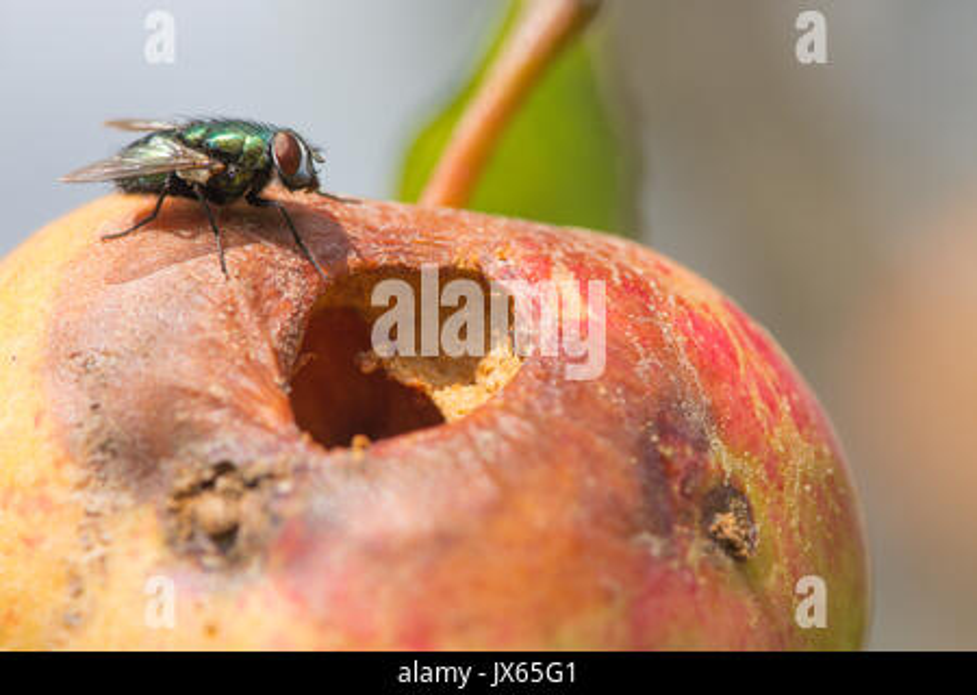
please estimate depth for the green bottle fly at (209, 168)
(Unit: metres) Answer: around 0.068 metres
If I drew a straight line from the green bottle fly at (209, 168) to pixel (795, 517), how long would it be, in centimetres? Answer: around 2.5 centimetres
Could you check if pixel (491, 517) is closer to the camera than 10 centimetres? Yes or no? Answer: yes
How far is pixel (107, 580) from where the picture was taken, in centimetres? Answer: around 5.8 centimetres
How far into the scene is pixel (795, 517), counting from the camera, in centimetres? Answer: around 6.5 centimetres
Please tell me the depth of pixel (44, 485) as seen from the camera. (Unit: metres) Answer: around 0.060 metres
